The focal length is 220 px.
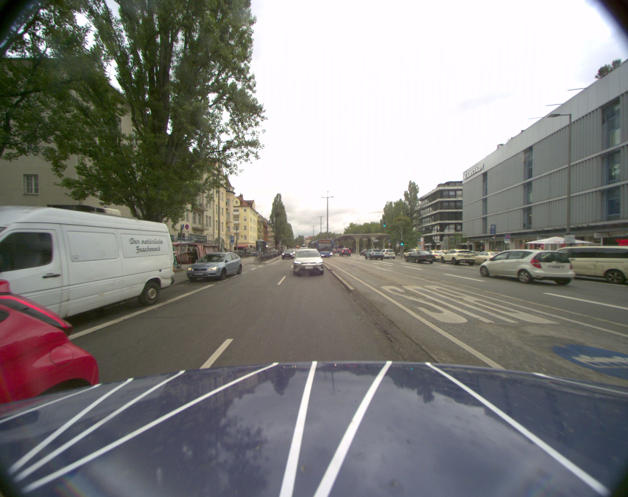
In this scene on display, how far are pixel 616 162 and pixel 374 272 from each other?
32547 mm

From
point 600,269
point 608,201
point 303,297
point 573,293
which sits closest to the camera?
point 303,297

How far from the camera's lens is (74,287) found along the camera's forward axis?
4383 mm

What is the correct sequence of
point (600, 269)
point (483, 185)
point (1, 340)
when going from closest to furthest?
point (1, 340)
point (600, 269)
point (483, 185)

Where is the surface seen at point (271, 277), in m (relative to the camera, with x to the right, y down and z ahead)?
(-2.59, 1.58, 13.20)

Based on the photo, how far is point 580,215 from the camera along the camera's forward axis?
26966 mm

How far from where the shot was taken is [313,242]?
5096cm

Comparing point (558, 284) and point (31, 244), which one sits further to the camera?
point (558, 284)

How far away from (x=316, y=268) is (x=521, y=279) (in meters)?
9.95

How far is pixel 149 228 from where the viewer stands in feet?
21.9

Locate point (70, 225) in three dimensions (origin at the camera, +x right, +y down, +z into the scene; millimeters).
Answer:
(-4952, -506, 4464)

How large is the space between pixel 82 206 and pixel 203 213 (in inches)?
983

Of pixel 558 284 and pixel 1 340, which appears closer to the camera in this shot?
pixel 1 340

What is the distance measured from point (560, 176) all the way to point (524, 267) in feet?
106

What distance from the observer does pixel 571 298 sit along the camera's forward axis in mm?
7817

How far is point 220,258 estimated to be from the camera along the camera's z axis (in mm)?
14260

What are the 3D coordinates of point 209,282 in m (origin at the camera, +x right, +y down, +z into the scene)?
(-5.53, 1.66, 11.54)

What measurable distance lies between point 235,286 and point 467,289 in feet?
33.3

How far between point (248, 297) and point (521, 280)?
12.3 m

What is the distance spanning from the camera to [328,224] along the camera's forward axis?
183 feet

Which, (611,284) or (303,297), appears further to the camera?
(611,284)

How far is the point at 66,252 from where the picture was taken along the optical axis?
4.30m

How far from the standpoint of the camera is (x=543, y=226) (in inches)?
1270
